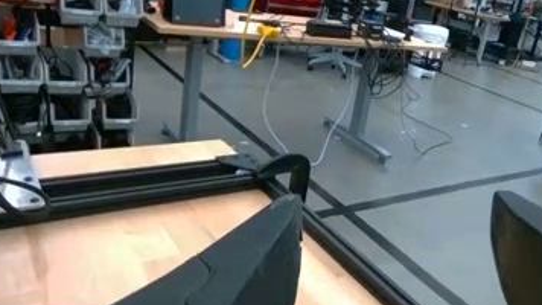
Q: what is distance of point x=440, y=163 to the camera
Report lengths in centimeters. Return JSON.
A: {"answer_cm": 315.8}
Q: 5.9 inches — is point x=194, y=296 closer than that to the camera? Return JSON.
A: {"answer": true}
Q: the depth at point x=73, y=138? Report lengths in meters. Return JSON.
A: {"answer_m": 2.251}
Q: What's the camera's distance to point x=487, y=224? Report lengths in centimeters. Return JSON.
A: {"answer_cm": 246.8}
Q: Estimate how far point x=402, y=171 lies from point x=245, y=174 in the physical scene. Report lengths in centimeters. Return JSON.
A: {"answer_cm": 240.9}
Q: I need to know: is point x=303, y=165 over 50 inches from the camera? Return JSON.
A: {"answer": false}
